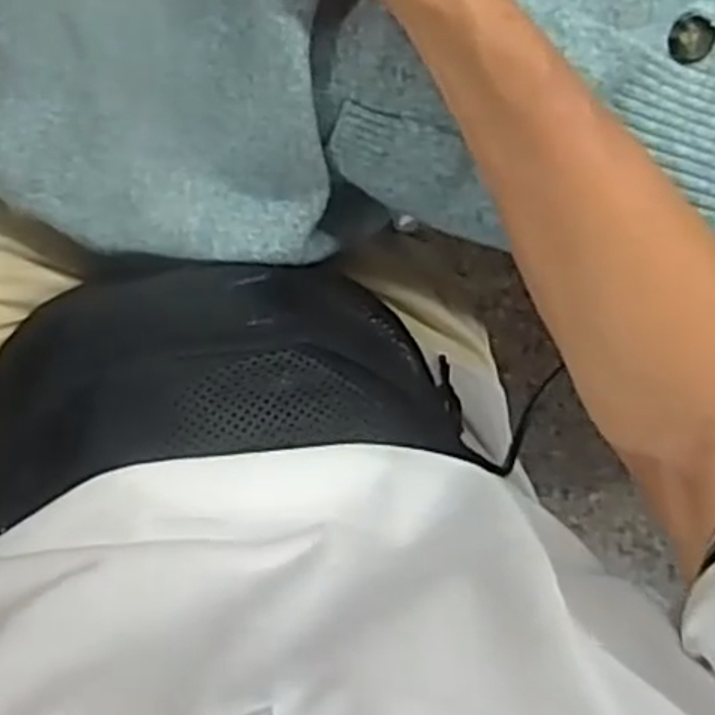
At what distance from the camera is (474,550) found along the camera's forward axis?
1.216 feet

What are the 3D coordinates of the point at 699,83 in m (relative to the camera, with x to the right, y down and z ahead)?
(0.156, -0.128, 0.445)

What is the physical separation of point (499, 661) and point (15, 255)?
1.060ft

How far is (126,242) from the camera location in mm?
472

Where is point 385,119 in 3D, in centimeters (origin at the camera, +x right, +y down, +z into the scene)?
(1.3, -11.0, 42.8)

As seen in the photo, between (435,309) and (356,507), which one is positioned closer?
(356,507)

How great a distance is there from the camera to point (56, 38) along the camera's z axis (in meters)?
0.407

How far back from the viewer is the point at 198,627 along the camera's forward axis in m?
0.342

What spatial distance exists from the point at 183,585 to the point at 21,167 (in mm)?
216

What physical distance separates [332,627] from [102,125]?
255 mm

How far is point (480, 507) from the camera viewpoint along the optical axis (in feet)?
1.300

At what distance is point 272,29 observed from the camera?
1.285 feet

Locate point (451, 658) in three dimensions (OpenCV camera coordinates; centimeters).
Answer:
(2.7, 9.1, 31.2)

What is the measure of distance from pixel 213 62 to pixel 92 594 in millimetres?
233

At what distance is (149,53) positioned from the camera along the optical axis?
413 millimetres

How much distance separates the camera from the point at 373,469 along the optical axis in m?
0.421

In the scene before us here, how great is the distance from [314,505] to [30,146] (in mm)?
217

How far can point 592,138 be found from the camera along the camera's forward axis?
0.378 meters

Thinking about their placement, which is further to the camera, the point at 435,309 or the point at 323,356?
the point at 435,309

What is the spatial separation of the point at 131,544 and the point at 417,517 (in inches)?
4.60
